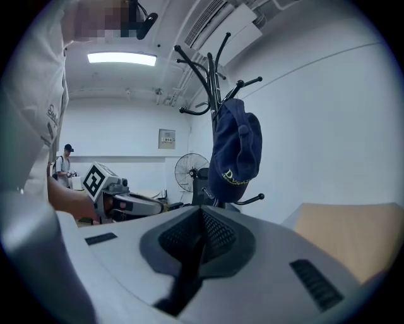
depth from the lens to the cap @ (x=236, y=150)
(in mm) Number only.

197

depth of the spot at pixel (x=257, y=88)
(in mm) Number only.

1025

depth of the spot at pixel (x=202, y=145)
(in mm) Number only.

2238

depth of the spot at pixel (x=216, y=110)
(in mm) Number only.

303

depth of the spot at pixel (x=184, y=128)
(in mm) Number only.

2822

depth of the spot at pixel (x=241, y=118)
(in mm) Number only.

159

